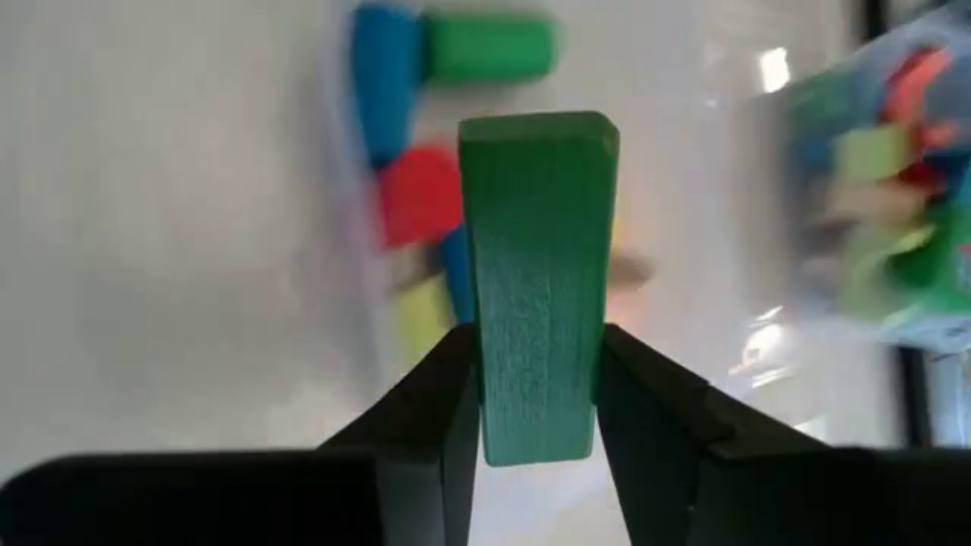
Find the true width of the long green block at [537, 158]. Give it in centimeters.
2.3 centimeters.
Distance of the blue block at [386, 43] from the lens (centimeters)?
18.7 centimeters.
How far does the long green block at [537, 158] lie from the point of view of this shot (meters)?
0.076 meters.
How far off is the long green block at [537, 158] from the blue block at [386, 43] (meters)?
0.139 meters.
